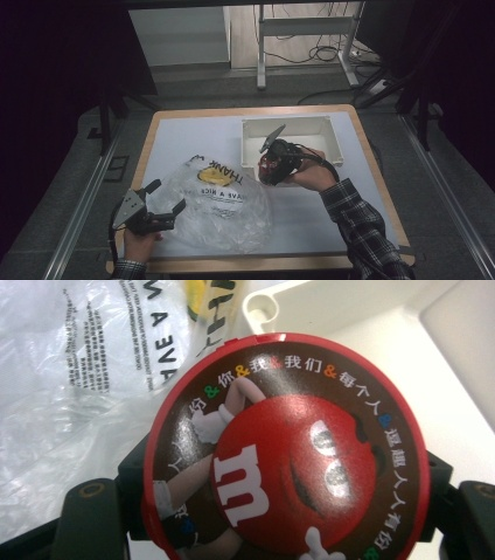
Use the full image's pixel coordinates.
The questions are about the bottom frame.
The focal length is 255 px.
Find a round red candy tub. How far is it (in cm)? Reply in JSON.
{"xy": [286, 449], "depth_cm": 5.3}
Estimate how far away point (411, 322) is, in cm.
22.7
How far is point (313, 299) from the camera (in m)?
0.153
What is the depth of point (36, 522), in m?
0.147
